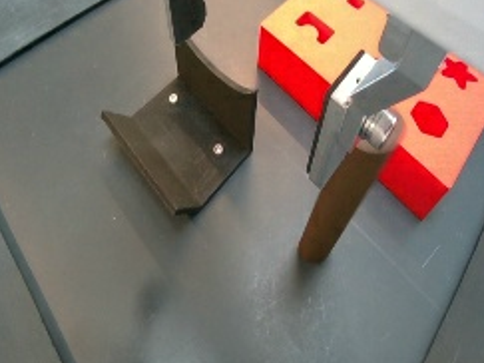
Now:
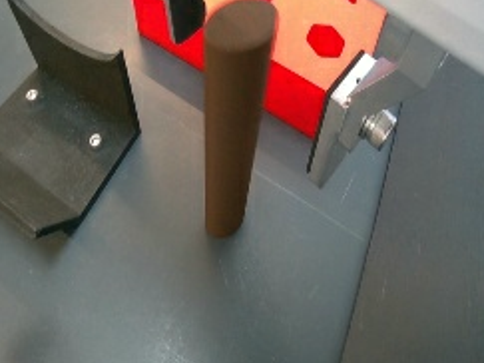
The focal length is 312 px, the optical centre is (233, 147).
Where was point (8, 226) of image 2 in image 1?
[148, 196]
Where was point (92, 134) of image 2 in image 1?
[216, 143]
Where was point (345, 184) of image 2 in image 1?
[428, 253]
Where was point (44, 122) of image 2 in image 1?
[180, 123]
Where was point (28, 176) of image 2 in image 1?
[166, 163]
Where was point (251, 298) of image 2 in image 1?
[330, 321]
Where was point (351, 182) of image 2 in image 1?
[434, 253]
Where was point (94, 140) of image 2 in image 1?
[217, 149]
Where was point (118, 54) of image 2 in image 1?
[254, 92]
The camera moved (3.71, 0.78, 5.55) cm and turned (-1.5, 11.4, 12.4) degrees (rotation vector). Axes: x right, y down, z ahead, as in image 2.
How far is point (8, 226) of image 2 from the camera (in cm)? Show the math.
Match in image 1: (148, 196)
Lens distortion: small, but non-square pixels can throw off triangulation
Estimated depth ≈ 24.1 cm
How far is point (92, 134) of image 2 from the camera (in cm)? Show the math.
Match in image 1: (216, 143)
Lens distortion: small
With the camera's turn undone = (216, 143) rotated by (1.5, -11.4, -12.4) degrees = (151, 145)
Disparity in x = 151 − 92 = 59 px
Pixels from centre = 151 − 233 = -82 px
Depth = (focal length × move right − pixels from centre × move ahead) / disparity = (312 × 3.71 − (-82) × 5.55) / 59 = (1157.52 − (-455.1)) / 59 = 1612.62 / 59 = 27.3 cm
